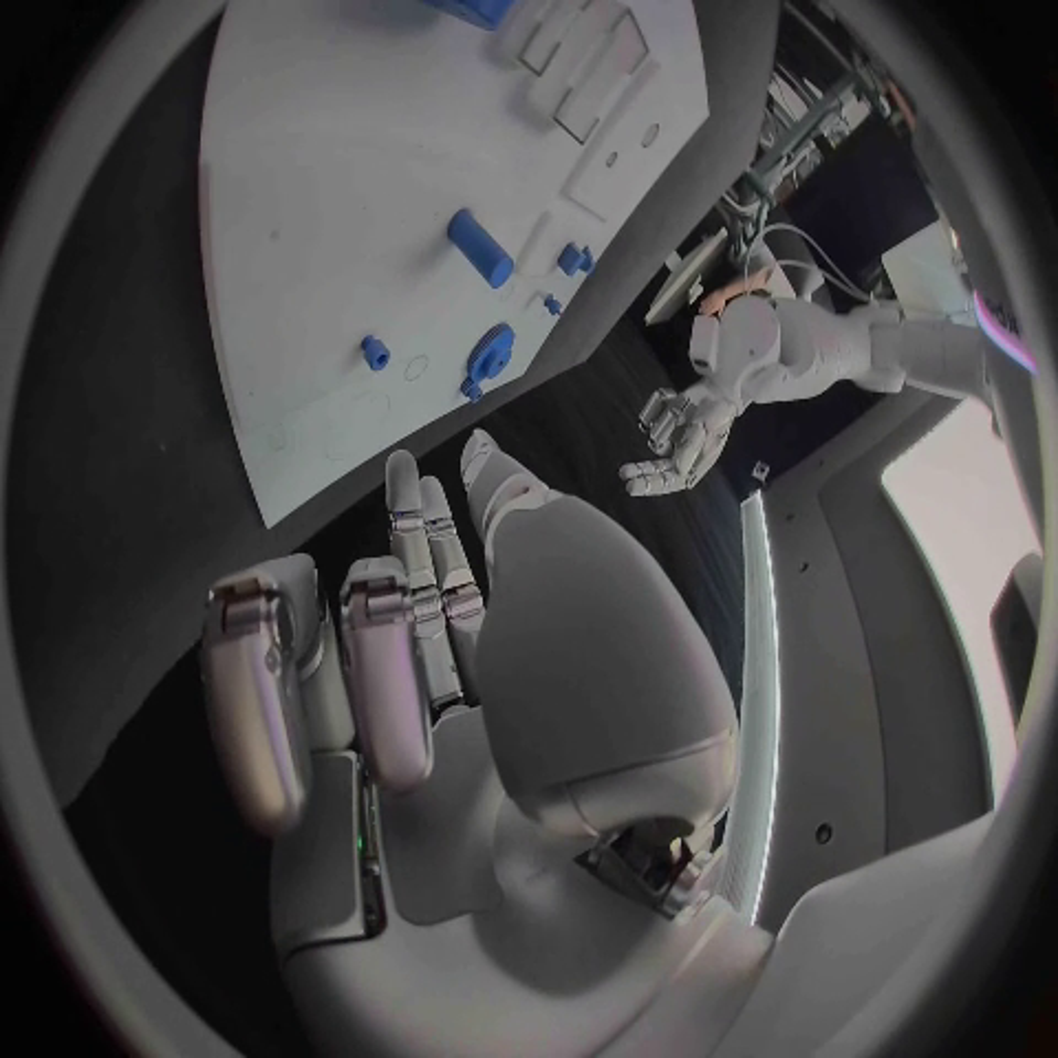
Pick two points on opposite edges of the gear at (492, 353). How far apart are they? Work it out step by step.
True span ≈ 5.9 cm
Opposite edges: (468, 378), (512, 334)
Span in pixels = √((512 - 468)² + (378 - 334)²) = 62 px
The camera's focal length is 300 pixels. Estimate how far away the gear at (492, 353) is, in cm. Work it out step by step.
Distance from the camera = focal length · true span / span in pixels = 300 · 5.9 / 62 = 28.5 cm
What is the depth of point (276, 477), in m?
0.158
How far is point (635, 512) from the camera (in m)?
1.236
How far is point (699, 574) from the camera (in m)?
1.416
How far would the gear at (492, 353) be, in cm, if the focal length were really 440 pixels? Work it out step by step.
Distance from the camera = focal length · true span / span in pixels = 440 · 5.9 / 62 = 41.9 cm
